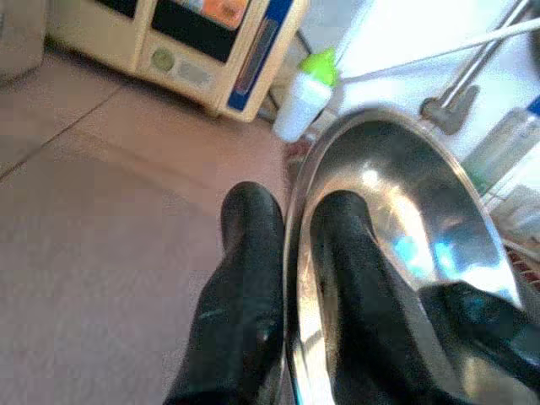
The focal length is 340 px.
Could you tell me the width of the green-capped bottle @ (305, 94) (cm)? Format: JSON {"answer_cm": 5.0}
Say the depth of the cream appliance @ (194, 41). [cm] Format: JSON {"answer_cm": 30.0}
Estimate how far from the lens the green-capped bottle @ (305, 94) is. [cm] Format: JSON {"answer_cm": 38.9}
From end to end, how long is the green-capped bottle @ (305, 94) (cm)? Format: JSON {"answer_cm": 11.7}
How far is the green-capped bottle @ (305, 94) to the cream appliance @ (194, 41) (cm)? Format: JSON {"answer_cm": 14.1}
